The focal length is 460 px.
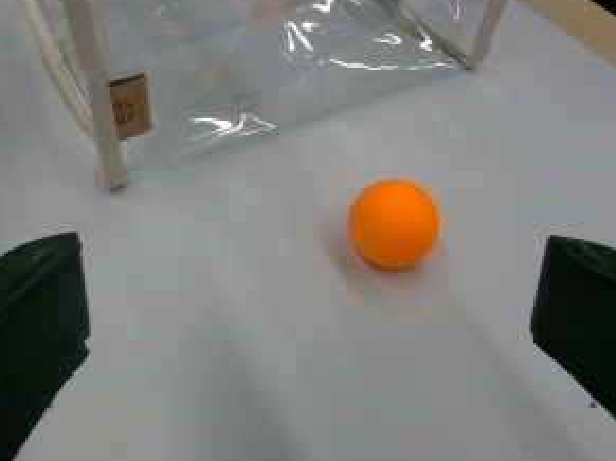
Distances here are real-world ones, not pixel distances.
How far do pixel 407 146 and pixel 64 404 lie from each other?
212mm

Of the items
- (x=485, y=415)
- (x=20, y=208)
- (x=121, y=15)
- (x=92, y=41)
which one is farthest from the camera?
(x=121, y=15)

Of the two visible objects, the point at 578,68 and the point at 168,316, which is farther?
the point at 578,68

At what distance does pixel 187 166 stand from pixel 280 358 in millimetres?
115

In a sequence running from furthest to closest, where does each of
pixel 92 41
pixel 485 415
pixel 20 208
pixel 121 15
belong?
1. pixel 121 15
2. pixel 20 208
3. pixel 485 415
4. pixel 92 41

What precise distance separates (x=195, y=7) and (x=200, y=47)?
0.162ft

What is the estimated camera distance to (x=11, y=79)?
0.264 metres

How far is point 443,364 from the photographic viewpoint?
19.7 centimetres

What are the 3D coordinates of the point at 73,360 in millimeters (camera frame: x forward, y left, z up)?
(73, 39, -21)

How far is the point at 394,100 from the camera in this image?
288mm

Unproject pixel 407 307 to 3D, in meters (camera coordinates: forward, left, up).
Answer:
(0.210, -0.044, -0.034)

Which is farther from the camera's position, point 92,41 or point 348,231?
point 348,231

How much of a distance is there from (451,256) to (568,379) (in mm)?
68

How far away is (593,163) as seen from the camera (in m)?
0.274

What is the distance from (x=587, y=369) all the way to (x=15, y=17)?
371mm

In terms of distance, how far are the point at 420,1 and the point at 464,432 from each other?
0.919ft

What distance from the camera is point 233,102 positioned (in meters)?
0.272

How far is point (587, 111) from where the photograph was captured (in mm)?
300

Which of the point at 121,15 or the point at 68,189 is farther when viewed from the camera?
the point at 121,15

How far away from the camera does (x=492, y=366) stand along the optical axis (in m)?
0.199

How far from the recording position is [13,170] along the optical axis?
22.7 centimetres

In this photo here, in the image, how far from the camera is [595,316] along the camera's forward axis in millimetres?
78

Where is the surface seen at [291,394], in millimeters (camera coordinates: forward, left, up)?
(183, 7, -65)
